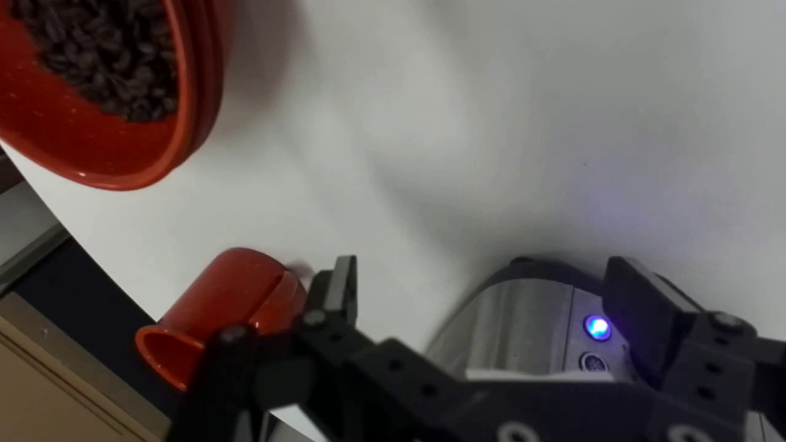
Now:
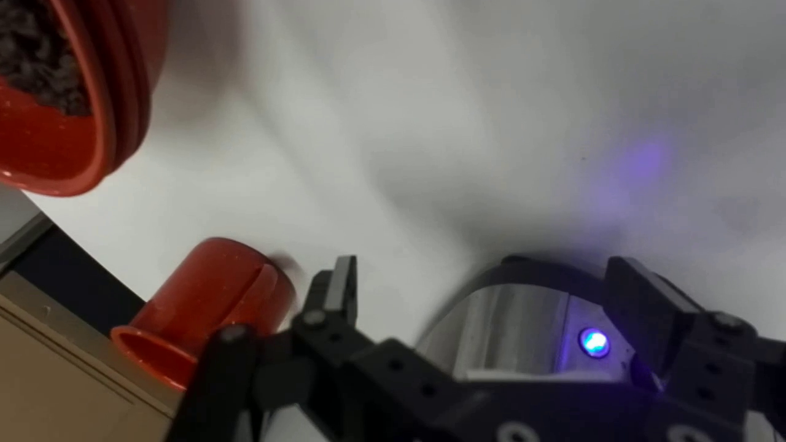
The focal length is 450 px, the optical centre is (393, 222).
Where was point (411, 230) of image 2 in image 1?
[427, 236]
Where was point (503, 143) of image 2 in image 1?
[514, 152]
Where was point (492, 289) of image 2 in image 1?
[500, 288]
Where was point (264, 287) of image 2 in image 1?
[285, 293]
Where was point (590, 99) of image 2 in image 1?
[589, 113]
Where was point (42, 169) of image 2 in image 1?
[107, 165]
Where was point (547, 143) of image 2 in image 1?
[553, 153]
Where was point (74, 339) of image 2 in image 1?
[68, 364]
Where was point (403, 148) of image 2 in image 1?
[425, 157]
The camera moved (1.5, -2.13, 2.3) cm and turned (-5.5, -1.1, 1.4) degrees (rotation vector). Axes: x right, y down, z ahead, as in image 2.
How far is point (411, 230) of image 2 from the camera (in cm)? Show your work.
Match in image 1: (427, 236)
Lens distortion: small
With the camera's turn undone = (427, 236) rotated by (5.5, 1.1, -1.4) degrees = (436, 192)
Parallax in y = 192 - 230 = -38 px
Pixels from centre = 192 - 222 = -30 px
Depth = (focal length * move down - pixels from centre * move ahead) / parallax = (450 * (-2.13) - (-30) * 2.3) / (-38) = (-958.5 - (-69)) / (-38) = -889.5 / (-38) = 23.4 cm
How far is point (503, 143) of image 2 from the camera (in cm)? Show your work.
Match in image 1: (514, 152)
Lens distortion: small
With the camera's turn undone = (514, 152) rotated by (5.5, 1.1, -1.4) degrees = (524, 103)
Parallax in y = 103 - 143 = -40 px
Pixels from centre = 103 - 222 = -119 px
Depth = (focal length * move down - pixels from centre * move ahead) / parallax = (450 * (-2.13) - (-119) * 2.3) / (-40) = (-958.5 - (-273.7)) / (-40) = -684.8 / (-40) = 17.1 cm
